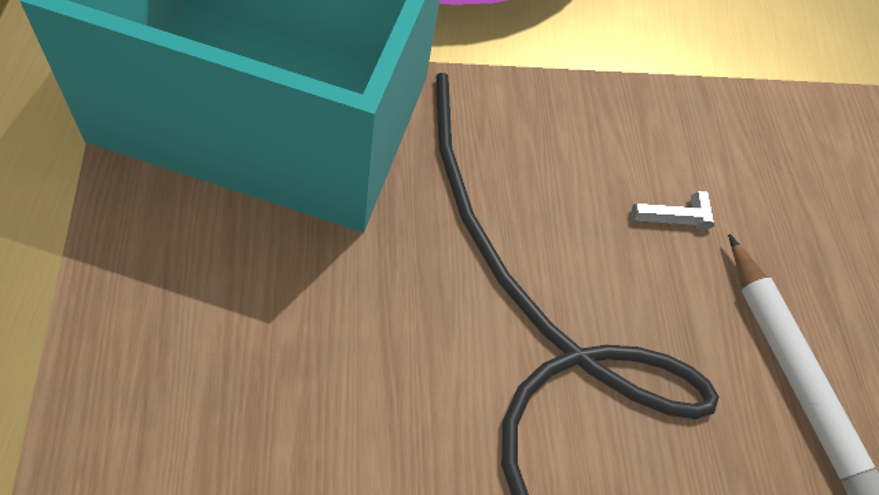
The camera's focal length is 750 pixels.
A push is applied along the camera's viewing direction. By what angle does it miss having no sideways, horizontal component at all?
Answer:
~30 degrees
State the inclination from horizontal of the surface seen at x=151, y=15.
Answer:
~90 degrees
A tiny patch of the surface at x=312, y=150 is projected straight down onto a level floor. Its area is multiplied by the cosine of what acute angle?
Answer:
~90 degrees
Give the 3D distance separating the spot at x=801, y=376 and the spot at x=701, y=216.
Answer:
~80 millimeters
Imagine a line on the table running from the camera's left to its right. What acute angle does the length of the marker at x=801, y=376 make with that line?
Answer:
~73 degrees
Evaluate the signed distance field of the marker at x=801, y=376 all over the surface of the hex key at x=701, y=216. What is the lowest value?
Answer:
~8 millimeters
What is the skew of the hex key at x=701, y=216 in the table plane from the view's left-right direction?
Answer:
~0 degrees
